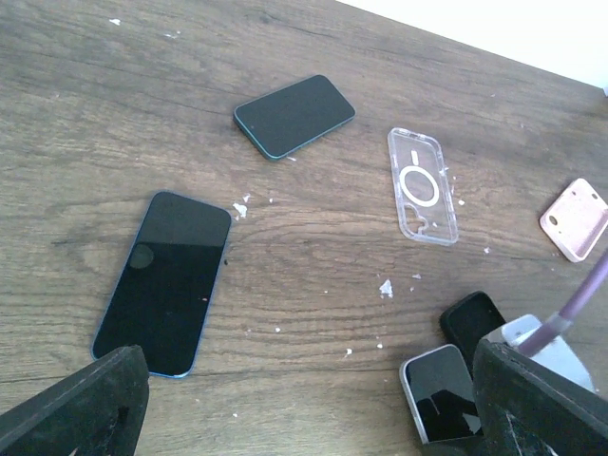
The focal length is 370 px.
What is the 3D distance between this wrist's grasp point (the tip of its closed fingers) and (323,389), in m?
0.237

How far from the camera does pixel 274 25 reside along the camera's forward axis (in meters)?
0.480

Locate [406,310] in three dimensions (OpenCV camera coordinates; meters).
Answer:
(0.098, 0.079, 0.372)

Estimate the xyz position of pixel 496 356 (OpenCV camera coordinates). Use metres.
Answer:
(0.042, 0.028, 0.083)

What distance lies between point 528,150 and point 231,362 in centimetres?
54.3

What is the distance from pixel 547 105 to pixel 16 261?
0.789 metres

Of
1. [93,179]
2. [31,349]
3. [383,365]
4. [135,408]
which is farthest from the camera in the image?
[383,365]

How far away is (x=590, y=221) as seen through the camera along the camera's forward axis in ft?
1.795

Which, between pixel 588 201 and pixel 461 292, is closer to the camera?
pixel 461 292

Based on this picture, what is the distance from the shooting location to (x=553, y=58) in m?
0.688

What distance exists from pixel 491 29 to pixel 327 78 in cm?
36.2

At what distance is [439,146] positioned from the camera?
1.599 ft

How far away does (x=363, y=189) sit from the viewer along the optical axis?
1.372ft

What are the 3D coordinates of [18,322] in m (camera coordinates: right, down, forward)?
(-0.200, 0.063, 0.254)

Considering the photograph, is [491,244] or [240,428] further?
[491,244]

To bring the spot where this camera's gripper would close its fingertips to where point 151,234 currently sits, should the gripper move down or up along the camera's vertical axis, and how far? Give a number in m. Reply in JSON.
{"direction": "up", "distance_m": 0.032}

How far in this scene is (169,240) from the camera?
1.011 feet

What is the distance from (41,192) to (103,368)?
11.11 inches

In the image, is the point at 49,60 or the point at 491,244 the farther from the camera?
the point at 491,244

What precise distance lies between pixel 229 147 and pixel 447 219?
267 millimetres

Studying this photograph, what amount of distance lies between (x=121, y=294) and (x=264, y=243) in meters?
0.127

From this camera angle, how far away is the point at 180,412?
26.7cm

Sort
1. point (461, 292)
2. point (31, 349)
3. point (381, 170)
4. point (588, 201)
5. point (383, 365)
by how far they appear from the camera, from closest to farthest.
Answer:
point (31, 349)
point (383, 365)
point (461, 292)
point (381, 170)
point (588, 201)

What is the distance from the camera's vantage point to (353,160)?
0.431m

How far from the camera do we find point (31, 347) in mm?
251

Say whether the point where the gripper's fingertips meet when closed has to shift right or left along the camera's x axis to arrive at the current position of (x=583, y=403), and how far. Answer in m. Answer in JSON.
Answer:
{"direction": "right", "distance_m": 0.045}

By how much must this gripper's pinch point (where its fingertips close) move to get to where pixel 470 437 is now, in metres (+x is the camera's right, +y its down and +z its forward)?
(0.107, 0.101, 0.148)
